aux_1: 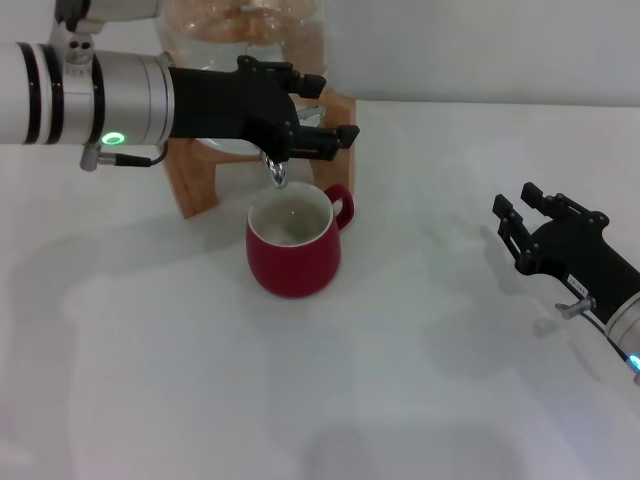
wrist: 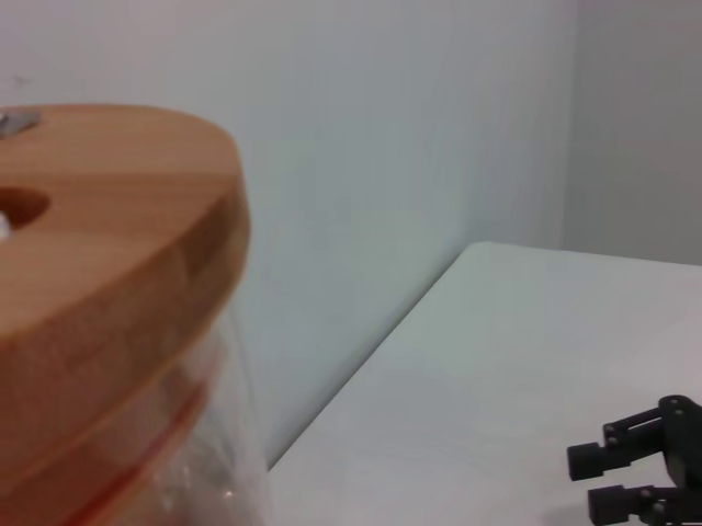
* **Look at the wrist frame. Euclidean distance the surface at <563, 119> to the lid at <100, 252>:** 103 cm
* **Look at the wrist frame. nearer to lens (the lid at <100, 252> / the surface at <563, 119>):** The lid at <100, 252>
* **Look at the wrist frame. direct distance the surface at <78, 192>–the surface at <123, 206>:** 1 cm
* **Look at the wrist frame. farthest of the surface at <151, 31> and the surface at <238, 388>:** The surface at <238, 388>
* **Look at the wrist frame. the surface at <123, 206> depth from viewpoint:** 9 cm
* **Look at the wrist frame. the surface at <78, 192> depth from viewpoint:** 9 cm
